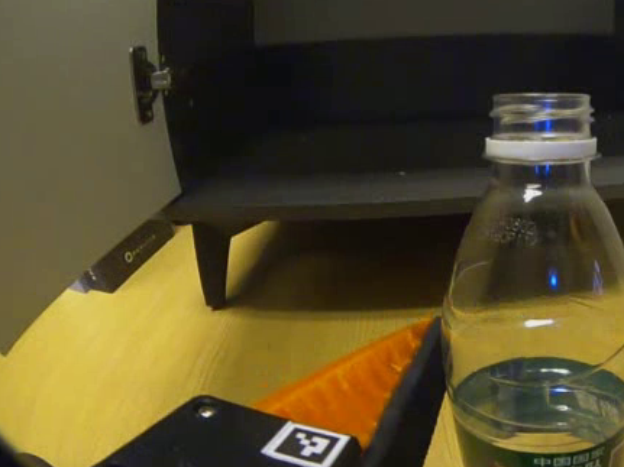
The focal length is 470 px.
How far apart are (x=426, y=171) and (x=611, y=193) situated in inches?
6.59

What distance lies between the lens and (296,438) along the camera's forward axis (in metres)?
0.092

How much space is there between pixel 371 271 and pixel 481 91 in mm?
300

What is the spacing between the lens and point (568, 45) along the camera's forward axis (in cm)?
48.3

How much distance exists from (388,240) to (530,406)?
444 millimetres

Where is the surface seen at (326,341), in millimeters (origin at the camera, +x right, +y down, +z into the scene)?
(5, 110, 417)

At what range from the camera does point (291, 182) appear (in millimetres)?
426

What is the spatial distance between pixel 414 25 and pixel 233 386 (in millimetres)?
501

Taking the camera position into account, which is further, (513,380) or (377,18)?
(377,18)

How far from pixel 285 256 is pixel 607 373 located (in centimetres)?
47.2

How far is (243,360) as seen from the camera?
1.343 feet

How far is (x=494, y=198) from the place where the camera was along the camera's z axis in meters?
0.109

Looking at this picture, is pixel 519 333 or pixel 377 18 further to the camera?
pixel 377 18

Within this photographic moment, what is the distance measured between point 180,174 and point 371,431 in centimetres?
35.9

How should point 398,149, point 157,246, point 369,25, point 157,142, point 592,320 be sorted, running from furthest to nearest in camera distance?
point 157,246, point 369,25, point 398,149, point 157,142, point 592,320

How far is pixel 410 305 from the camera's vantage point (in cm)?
43.9

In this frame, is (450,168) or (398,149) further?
(398,149)

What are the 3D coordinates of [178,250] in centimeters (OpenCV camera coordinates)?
(-18.5, 3.5, 61.6)

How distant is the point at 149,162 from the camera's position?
361mm

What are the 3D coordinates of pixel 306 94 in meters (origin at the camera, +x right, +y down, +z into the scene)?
(-0.015, -0.203, 0.599)

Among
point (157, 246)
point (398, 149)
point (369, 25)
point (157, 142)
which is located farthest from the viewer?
point (157, 246)

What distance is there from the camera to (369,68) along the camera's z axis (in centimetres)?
56.2

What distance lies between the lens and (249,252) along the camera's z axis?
1.895 ft
